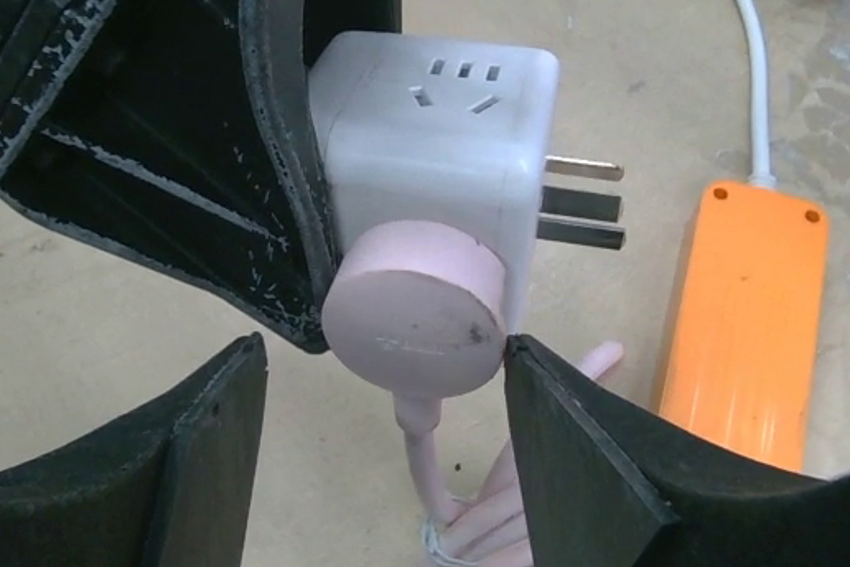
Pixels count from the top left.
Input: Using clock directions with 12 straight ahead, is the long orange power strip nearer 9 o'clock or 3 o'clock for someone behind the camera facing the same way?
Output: 3 o'clock.
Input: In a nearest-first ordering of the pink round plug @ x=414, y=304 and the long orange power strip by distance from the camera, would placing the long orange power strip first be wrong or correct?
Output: Wrong.
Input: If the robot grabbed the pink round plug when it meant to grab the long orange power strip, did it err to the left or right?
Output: Left.
